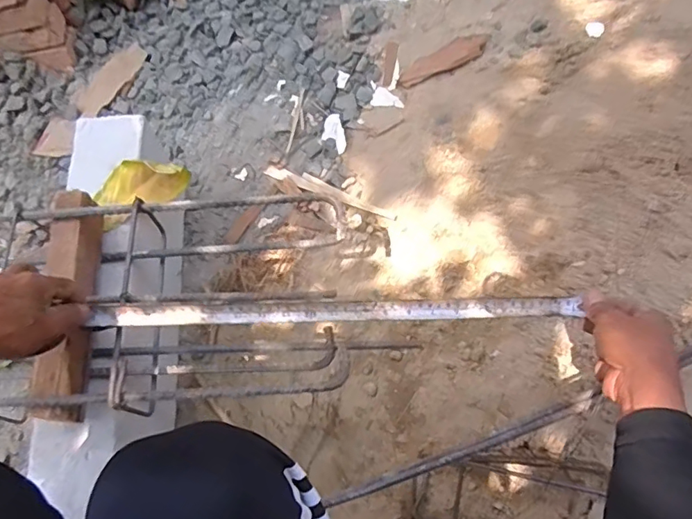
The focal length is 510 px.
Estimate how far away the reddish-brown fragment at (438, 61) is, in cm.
93.4
